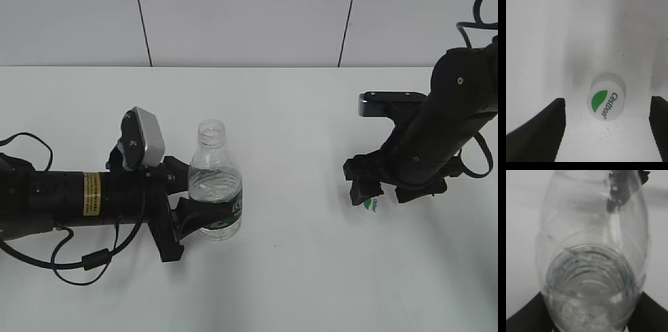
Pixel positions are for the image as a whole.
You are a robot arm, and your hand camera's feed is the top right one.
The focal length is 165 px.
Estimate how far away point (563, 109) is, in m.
0.116
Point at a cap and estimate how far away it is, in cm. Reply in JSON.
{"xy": [606, 100], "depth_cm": 13.2}
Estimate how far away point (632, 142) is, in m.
0.151
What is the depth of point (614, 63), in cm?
13.7
